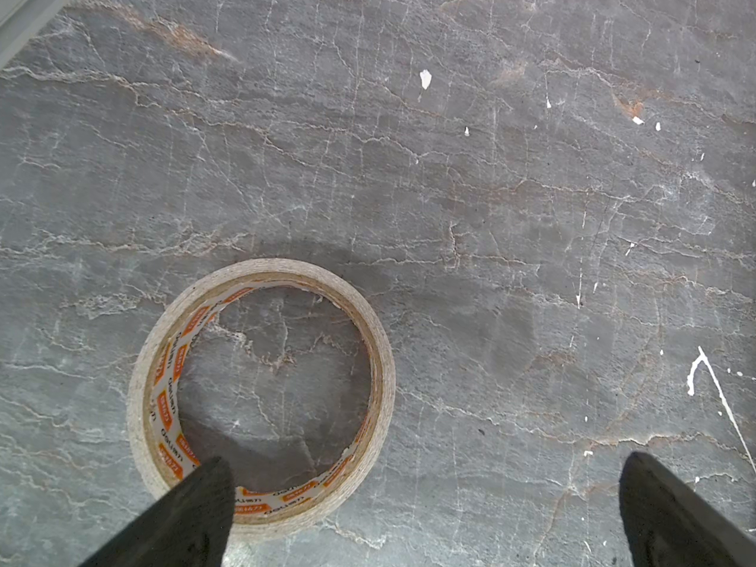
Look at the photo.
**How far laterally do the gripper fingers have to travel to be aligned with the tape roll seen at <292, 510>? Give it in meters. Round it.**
Just about 0.05 m left.

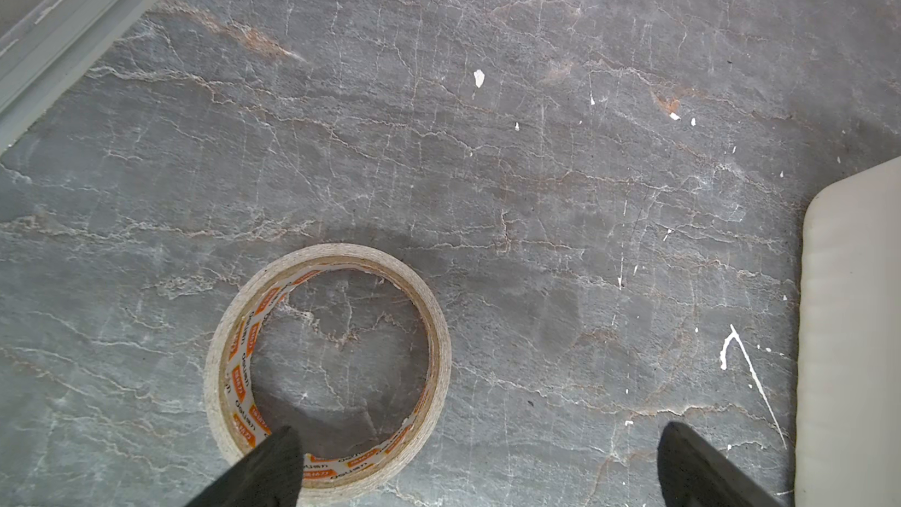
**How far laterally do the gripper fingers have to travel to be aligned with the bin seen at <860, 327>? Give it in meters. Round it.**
Just about 0.19 m right.

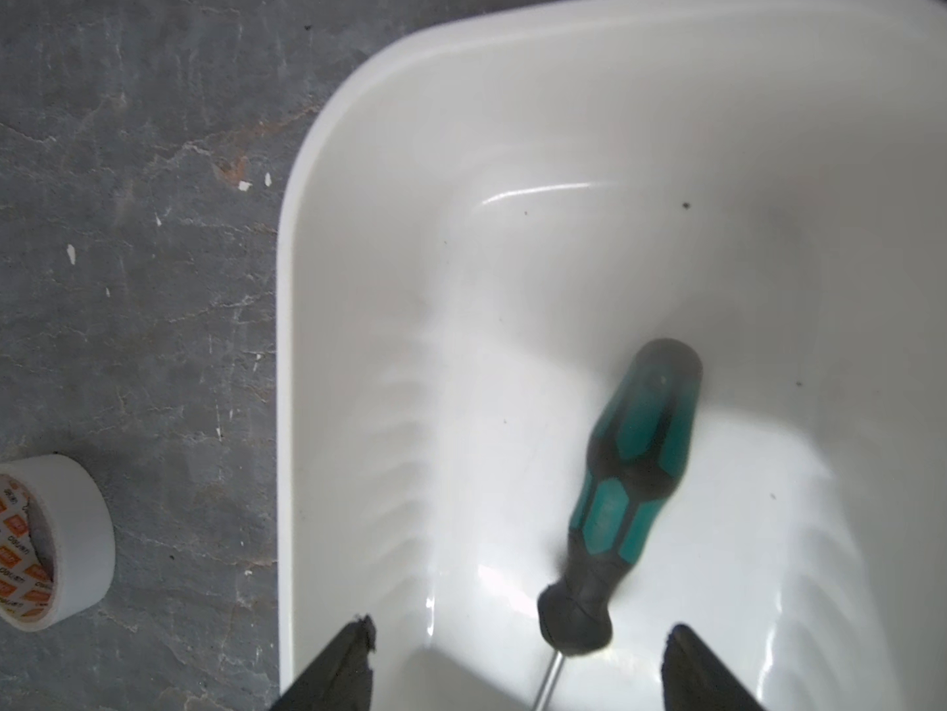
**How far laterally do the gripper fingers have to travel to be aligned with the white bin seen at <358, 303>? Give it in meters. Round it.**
Just about 0.05 m left.

